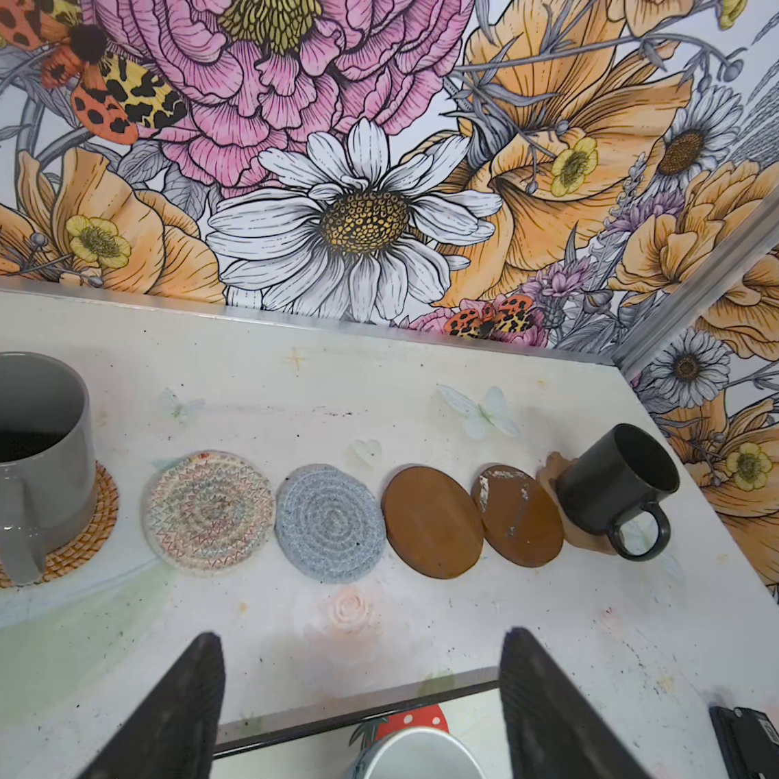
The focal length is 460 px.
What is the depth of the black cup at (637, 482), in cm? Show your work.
Real size ≈ 12.0 cm
Edge pixels: (590, 534), (667, 451)
Size in pixels = sqrt((667 - 590)^2 + (534 - 451)^2) = 113 px
Distance from the camera = focal length * real size / size in pixels = 460 * 12.0 / 113 = 48.8 cm
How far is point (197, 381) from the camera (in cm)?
47.9
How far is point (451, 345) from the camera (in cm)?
69.7
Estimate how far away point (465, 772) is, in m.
0.254
